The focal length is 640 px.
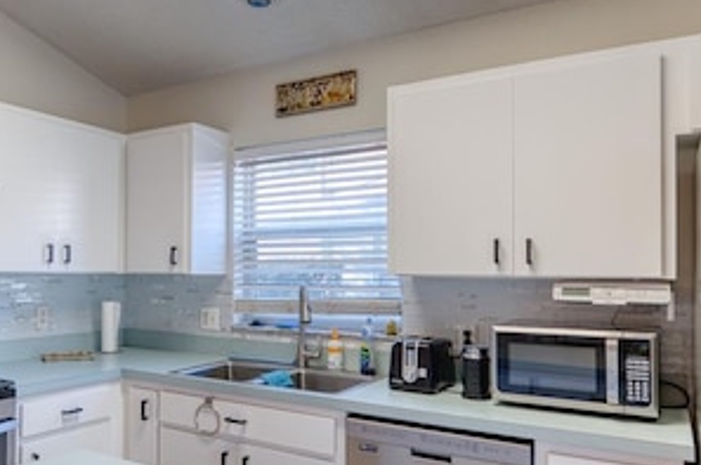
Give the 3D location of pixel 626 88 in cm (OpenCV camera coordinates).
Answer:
(87, -46, 238)

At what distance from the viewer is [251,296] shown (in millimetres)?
3456

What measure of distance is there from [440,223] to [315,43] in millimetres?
1177

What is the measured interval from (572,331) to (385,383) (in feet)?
2.57

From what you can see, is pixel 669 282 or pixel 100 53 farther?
pixel 100 53

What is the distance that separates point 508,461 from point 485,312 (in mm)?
789

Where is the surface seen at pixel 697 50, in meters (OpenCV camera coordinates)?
(1.05, -0.56, 2.34)

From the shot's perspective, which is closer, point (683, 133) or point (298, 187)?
point (683, 133)

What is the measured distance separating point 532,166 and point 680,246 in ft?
1.97

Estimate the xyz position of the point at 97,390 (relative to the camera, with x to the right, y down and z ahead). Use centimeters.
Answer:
(-117, 73, 277)

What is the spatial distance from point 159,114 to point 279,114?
2.75 ft

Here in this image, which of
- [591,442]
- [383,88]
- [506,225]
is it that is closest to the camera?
[591,442]

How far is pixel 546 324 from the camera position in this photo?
2.75m

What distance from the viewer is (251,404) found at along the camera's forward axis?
8.55ft

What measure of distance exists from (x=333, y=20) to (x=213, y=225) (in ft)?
3.90

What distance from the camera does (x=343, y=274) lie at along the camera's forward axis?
3247 millimetres

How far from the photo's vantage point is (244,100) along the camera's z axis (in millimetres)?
3490

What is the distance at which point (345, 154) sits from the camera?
329 centimetres

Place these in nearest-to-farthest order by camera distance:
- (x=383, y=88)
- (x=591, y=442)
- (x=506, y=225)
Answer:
(x=591, y=442)
(x=506, y=225)
(x=383, y=88)

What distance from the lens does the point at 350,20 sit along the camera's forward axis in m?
3.00

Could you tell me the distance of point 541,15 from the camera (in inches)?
113

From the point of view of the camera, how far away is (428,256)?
2.62 m

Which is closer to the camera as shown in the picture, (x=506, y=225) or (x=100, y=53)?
(x=506, y=225)
